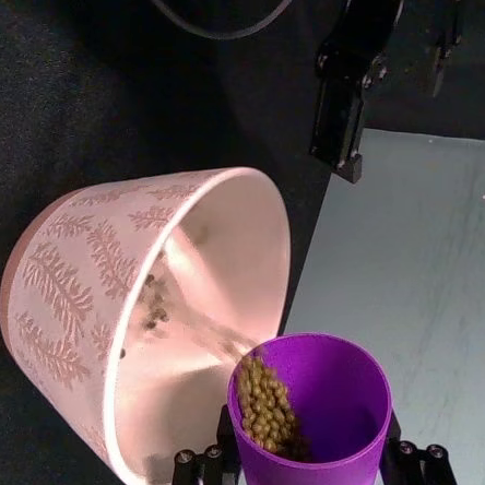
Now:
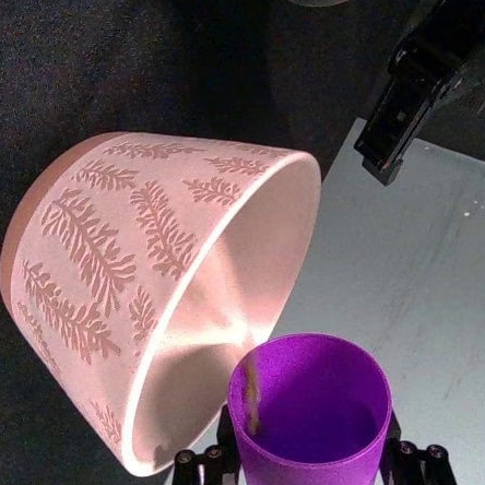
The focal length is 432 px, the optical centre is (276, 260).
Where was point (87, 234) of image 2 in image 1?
[56, 278]
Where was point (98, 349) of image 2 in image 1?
[75, 375]
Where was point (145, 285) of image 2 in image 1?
[101, 310]
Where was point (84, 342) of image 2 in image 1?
[65, 372]
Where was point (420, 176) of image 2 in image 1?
[429, 169]
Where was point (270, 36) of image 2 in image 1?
[222, 72]
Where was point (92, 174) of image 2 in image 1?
[58, 226]
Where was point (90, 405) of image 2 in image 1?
[82, 429]
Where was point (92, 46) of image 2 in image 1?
[43, 119]
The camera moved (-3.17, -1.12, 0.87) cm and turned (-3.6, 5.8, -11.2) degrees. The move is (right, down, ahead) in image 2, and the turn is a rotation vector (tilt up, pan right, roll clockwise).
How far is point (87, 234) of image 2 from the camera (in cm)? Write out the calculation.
Match in image 1: (56, 278)
Lens distortion: small
With the camera's turn undone = (56, 278) rotated by (3.6, -5.8, 11.2) degrees = (1, 201)
Parallax in x = 1 - 87 = -86 px
Pixels from centre = 1 - 276 = -275 px
Depth = (focal length × move right - pixels from centre × move ahead) / parallax = (432 × (-3.17) - (-275) × 0.87) / (-86) = (-1369.44 - (-239.25)) / (-86) = -1130.19 / (-86) = 13.1 cm
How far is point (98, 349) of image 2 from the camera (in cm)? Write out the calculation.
Match in image 1: (75, 375)
Lens distortion: small
With the camera's turn undone = (75, 375) rotated by (3.6, -5.8, 11.2) degrees = (5, 305)
Parallax in x = 5 - 98 = -93 px
Pixels from centre = 5 - 276 = -271 px
Depth = (focal length × move right - pixels from centre × move ahead) / parallax = (432 × (-3.17) - (-271) × 0.87) / (-93) = (-1369.44 - (-235.77)) / (-93) = -1133.67 / (-93) = 12.2 cm
